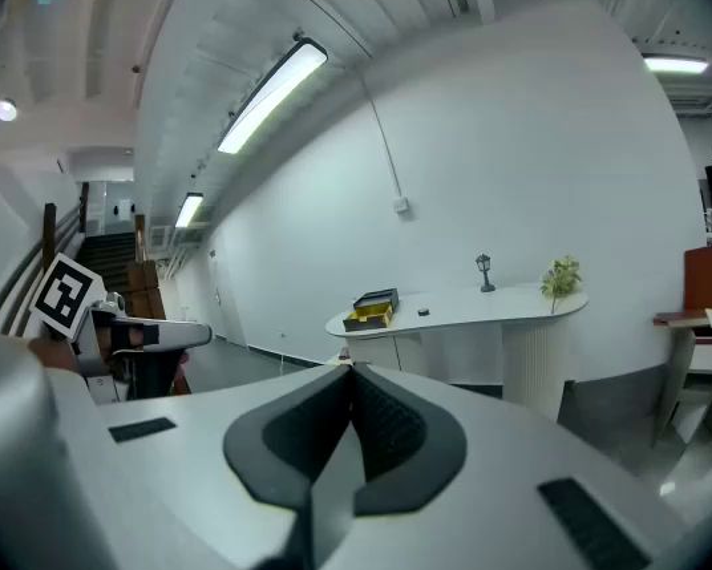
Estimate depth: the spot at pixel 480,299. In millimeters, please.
About 828 mm
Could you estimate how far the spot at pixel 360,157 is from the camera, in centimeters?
About 126.9 cm
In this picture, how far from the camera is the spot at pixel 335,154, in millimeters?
About 1378 mm
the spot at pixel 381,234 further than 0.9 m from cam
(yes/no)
Yes
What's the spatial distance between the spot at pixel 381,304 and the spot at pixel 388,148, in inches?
About 40.1 in
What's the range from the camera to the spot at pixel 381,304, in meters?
About 0.988 m
